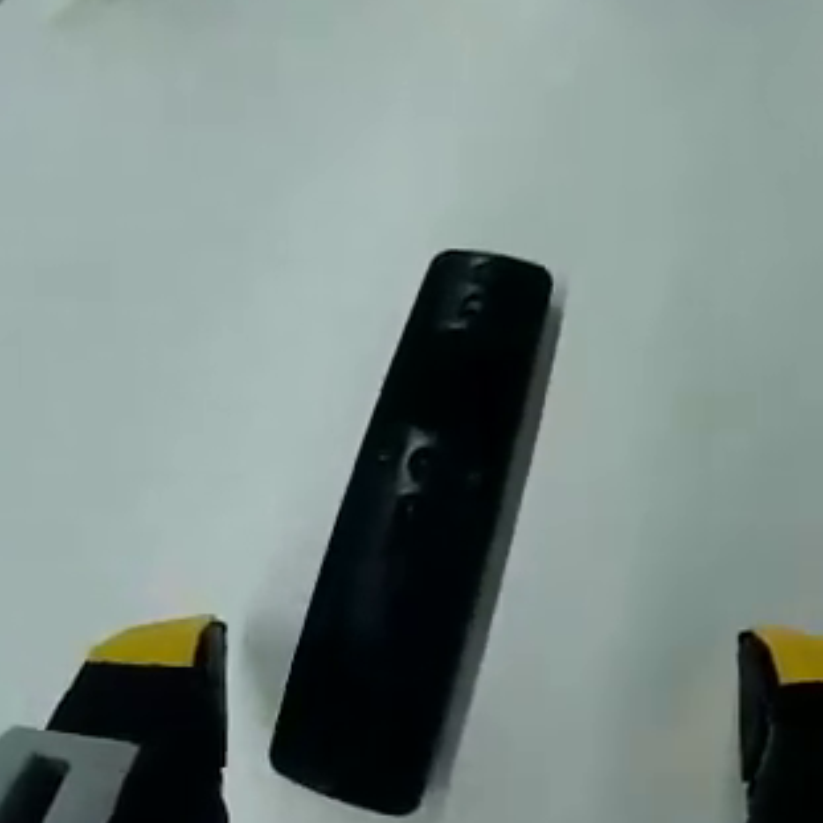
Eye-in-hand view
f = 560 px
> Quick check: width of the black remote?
Roughly 3.8 centimetres.
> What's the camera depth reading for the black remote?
Roughly 10.9 centimetres.
